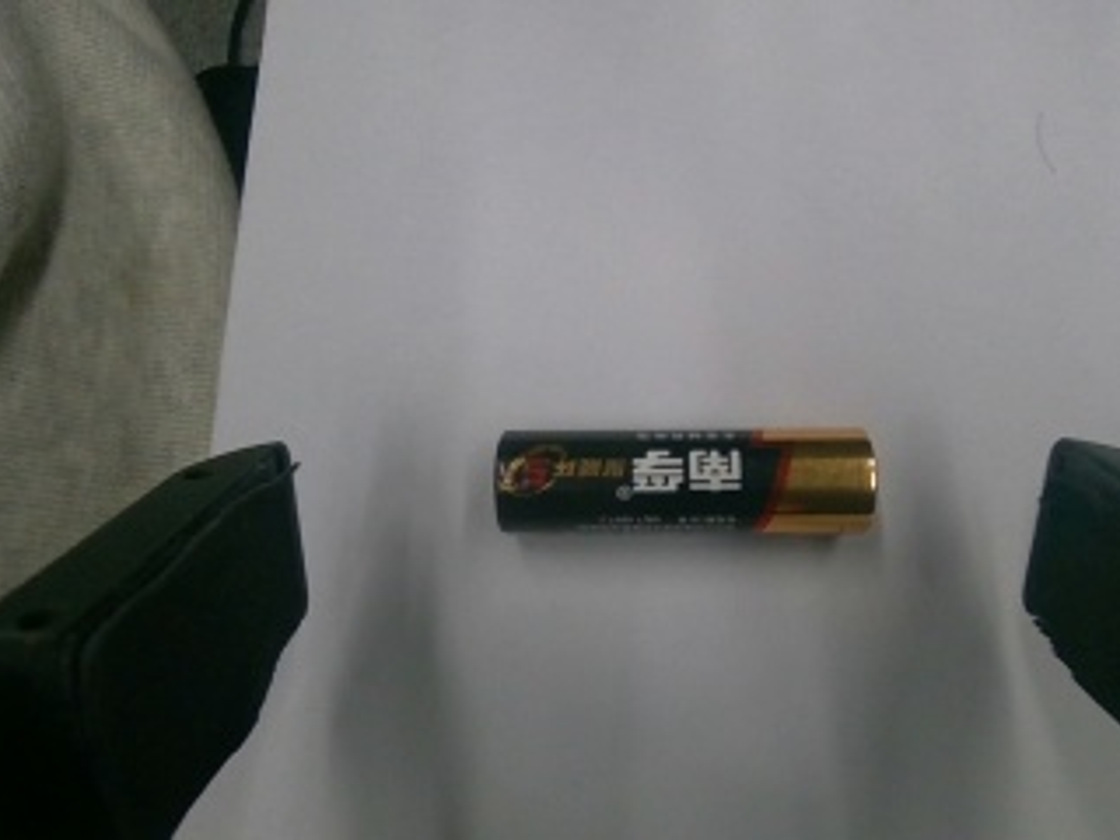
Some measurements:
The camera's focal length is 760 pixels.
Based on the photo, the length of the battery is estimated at 0.05 meters.
